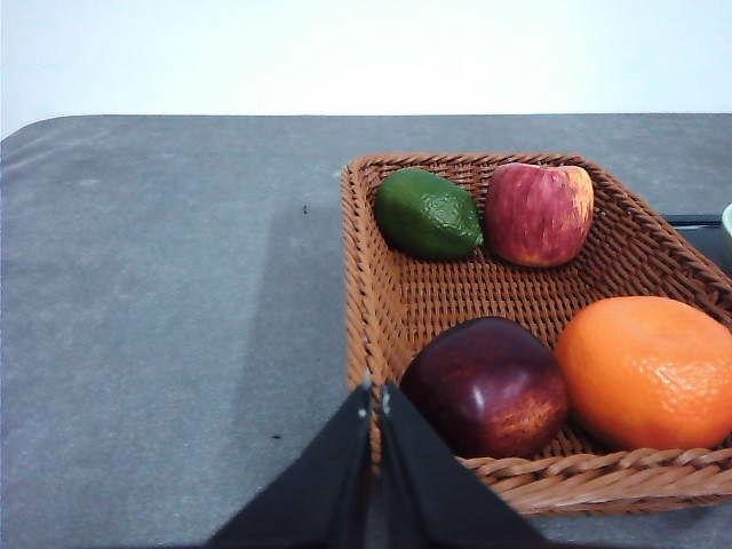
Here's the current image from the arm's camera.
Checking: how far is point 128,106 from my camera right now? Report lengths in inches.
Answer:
26.4
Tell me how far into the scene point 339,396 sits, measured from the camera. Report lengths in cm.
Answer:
28.2
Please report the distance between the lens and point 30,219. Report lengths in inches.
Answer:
17.3
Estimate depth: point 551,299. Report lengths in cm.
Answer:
34.3
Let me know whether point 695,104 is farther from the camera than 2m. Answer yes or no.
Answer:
No.
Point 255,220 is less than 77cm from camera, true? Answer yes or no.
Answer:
Yes.
